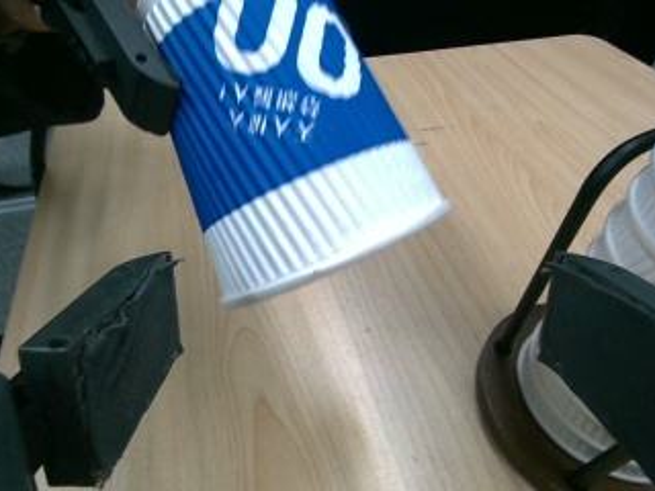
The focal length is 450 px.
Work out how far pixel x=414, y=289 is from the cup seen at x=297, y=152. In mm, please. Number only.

175

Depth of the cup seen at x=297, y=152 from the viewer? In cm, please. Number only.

11.1

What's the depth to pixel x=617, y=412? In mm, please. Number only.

69

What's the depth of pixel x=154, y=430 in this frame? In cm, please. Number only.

20.5

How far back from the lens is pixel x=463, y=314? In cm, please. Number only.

25.5

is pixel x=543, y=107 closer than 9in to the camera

no

